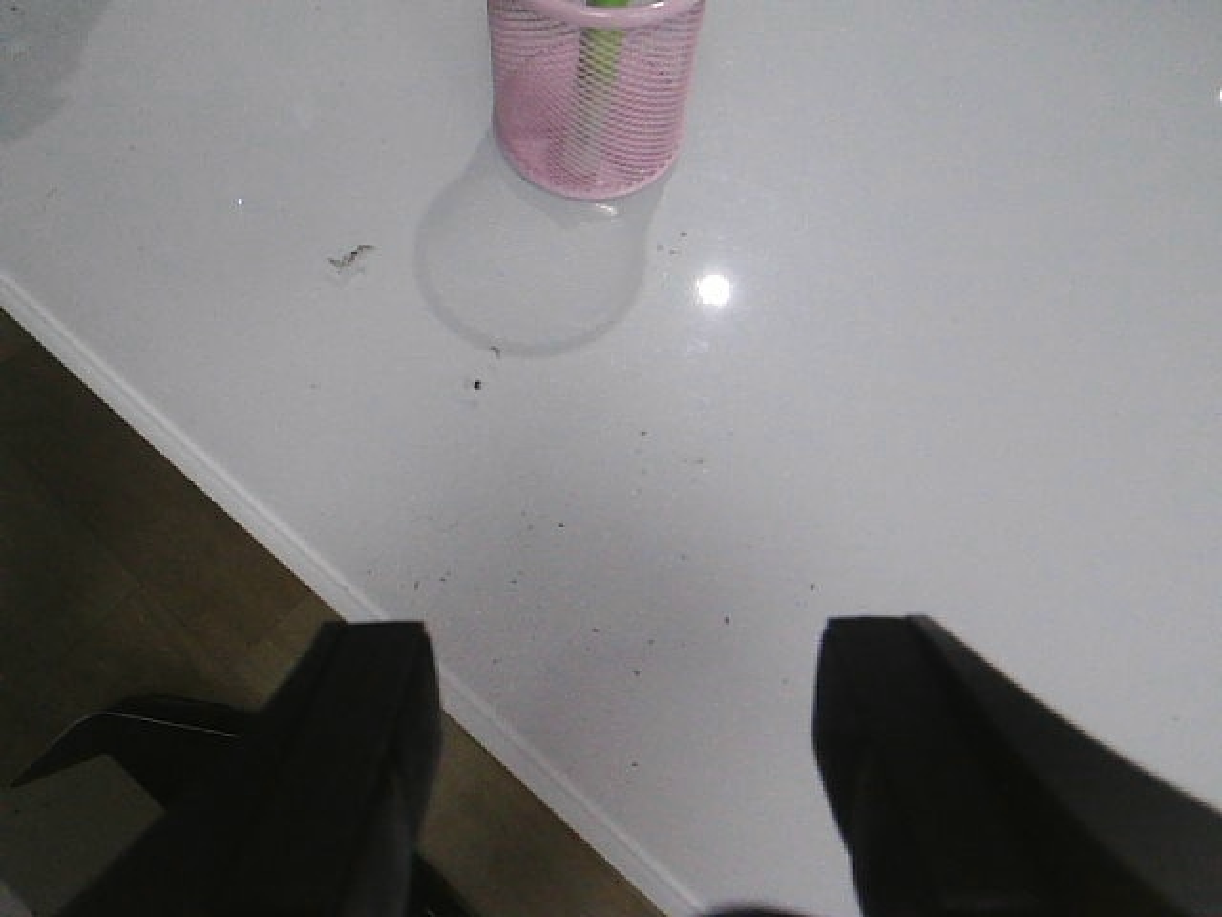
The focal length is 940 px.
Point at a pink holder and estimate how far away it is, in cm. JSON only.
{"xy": [592, 81], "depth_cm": 32.8}
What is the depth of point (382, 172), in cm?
39.1
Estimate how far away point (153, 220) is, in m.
0.375
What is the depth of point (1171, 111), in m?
0.433
